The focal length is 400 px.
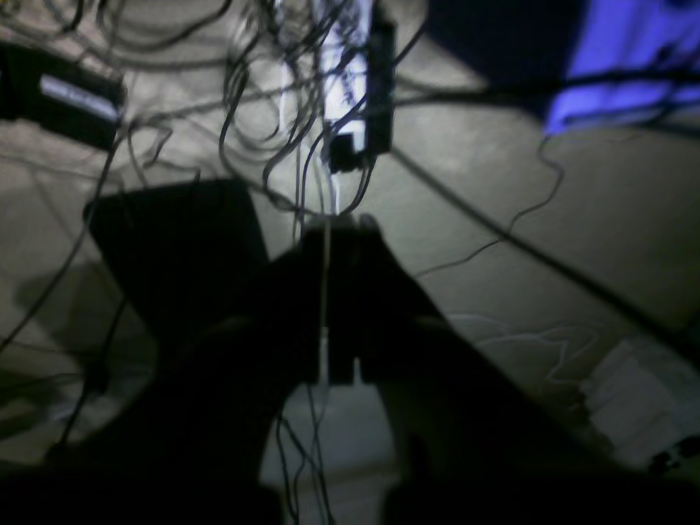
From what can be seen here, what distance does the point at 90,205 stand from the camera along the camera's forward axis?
673 mm

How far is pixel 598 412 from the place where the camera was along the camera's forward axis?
1583 millimetres

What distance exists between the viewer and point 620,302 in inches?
48.57

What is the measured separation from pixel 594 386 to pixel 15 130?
75.76 inches

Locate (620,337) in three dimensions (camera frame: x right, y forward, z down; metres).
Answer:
(0.935, 1.376, 0.259)

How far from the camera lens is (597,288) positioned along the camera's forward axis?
1.168 meters

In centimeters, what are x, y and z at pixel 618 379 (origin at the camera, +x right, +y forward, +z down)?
(100.7, 149.1, 43.9)

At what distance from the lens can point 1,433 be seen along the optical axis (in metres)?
0.989

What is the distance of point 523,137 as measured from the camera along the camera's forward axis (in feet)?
2.604

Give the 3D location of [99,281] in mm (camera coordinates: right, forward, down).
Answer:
(-502, 782, 39)

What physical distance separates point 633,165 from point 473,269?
41.4 cm

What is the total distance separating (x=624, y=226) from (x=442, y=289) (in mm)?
486

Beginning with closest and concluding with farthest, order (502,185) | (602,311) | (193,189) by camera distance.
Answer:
(193,189) < (502,185) < (602,311)

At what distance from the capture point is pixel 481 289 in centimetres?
107.3

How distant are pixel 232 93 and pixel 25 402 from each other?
0.937m

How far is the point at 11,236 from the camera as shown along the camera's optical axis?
68.3cm

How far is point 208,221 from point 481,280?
698 mm

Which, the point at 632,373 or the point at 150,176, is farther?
the point at 632,373

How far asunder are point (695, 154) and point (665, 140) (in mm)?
113

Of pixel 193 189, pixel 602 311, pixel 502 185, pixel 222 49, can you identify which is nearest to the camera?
pixel 222 49

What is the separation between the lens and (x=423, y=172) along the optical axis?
802 mm

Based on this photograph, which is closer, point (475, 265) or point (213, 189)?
point (213, 189)

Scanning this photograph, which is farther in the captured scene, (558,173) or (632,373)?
(632,373)
